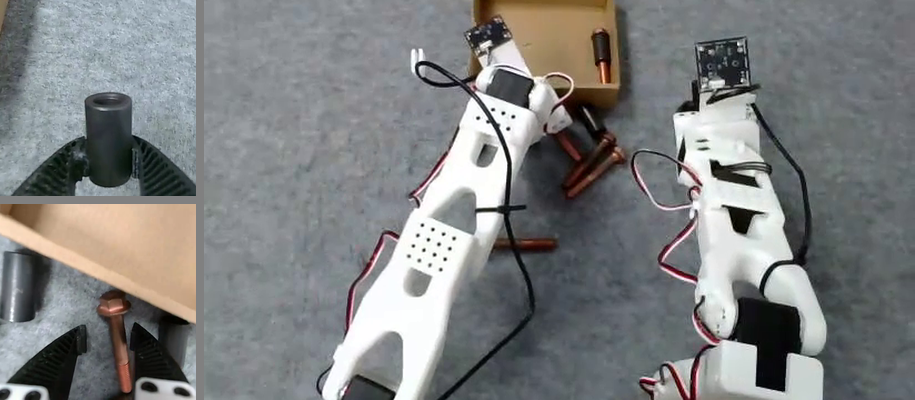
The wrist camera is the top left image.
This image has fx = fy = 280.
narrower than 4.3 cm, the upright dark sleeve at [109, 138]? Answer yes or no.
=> Yes.
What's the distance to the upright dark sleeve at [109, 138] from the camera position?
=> Around 11.4 cm.
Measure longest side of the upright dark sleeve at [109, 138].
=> Around 4.1 cm.
